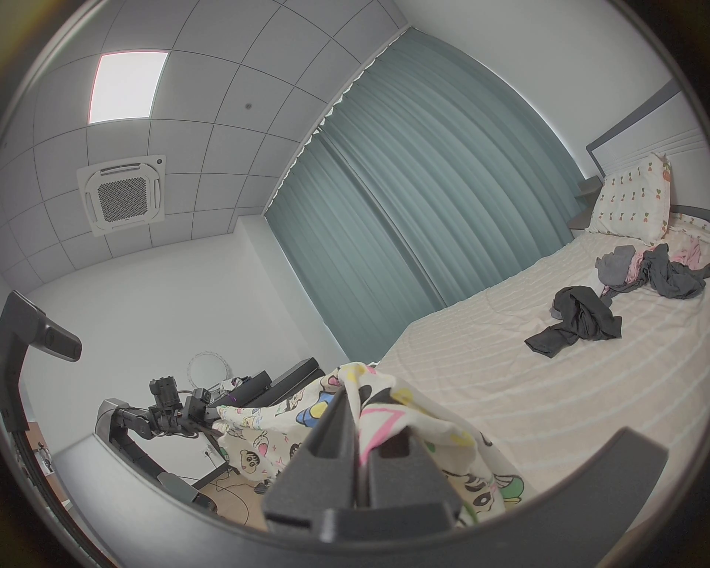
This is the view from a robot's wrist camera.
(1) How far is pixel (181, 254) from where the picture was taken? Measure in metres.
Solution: About 2.183 metres.
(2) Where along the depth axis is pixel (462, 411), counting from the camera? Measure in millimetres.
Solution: About 466 millimetres.
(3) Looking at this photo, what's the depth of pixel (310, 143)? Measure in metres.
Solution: About 2.091 metres.
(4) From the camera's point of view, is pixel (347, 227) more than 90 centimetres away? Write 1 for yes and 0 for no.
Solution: 1
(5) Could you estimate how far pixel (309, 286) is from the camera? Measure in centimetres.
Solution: About 281.7 centimetres.
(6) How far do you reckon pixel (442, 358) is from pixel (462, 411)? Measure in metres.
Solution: About 0.398 metres.
